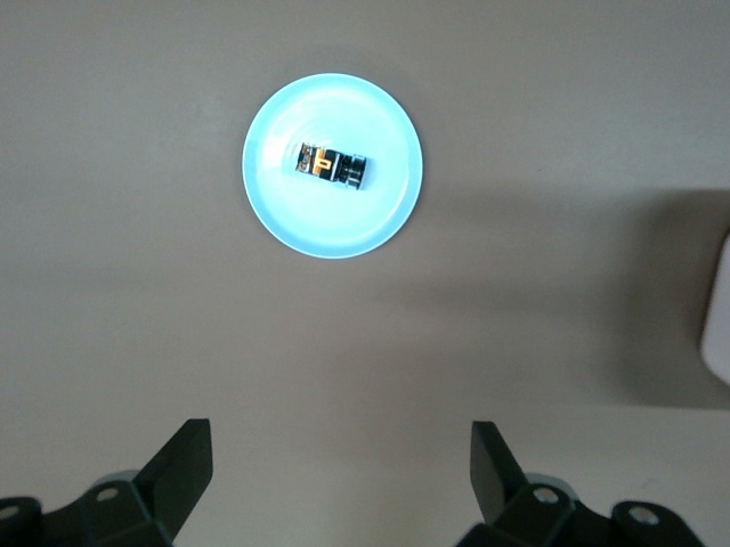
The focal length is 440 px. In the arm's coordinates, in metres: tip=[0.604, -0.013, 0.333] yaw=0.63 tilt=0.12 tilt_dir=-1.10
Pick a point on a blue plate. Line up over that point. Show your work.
Blue plate: at (387, 218)
Spot straight below the gripper: (365, 273)
Gap right in the picture ≈ 0.026 m
Gap up in the picture ≈ 0.061 m
Picture right, in the arm's axes = (cos(yaw), sin(yaw)) = (cos(0.63), sin(0.63)) = (0.808, 0.589)
Picture up, in the arm's axes = (-sin(yaw), cos(yaw)) = (-0.589, 0.808)
Move = gap right × picture right + gap up × picture up = 0.026 × (0.808, 0.589) + 0.061 × (-0.589, 0.808) = (-0.015, 0.065) m
Target = tip + move = (0.604, -0.013) + (-0.015, 0.065) = (0.589, 0.052) m
Distance to move = √((-0.015)² + 0.065²) = 0.067 m
Lined up before the move (within 0.02 m)? 0.067 ≥ 0.02, so no
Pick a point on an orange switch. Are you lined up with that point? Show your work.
Orange switch: at (330, 165)
Spot straight below the gripper: (365, 273)
Gap right in the picture ≈ -0.031 m
Gap up in the picture ≈ 0.115 m
Picture right, in the arm's axes = (cos(yaw), sin(yaw)) = (cos(0.63), sin(0.63)) = (0.808, 0.589)
Picture up, in the arm's axes = (-sin(yaw), cos(yaw)) = (-0.589, 0.808)
Move = gap right × picture right + gap up × picture up = -0.031 × (0.808, 0.589) + 0.115 × (-0.589, 0.808) = (-0.093, 0.075) m
Target = tip + move = (0.604, -0.013) + (-0.093, 0.075) = (0.511, 0.062) m
Distance to move = √((-0.093)² + 0.075²) = 0.119 m
Lined up (within 0.02 m)? 0.119 ≥ 0.02, so no
